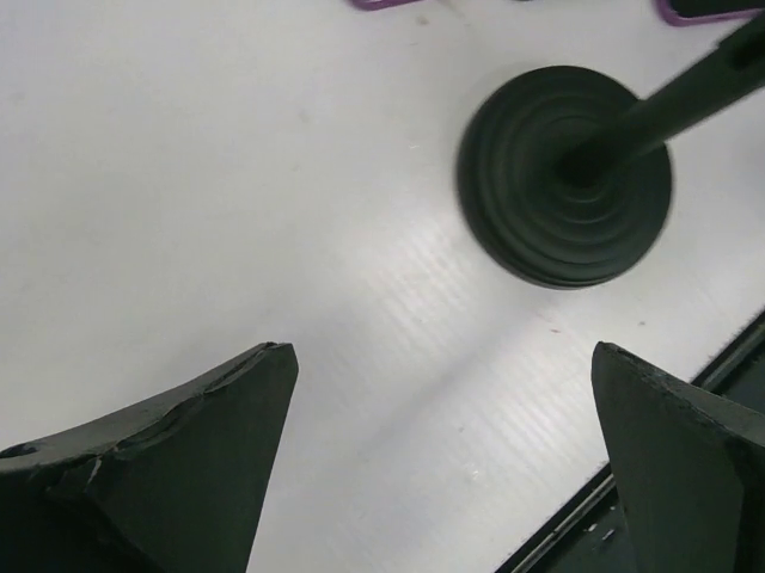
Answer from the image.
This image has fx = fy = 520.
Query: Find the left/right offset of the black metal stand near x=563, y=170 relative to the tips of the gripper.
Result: right: 5.8 cm
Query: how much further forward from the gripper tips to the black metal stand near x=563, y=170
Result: 12.6 cm
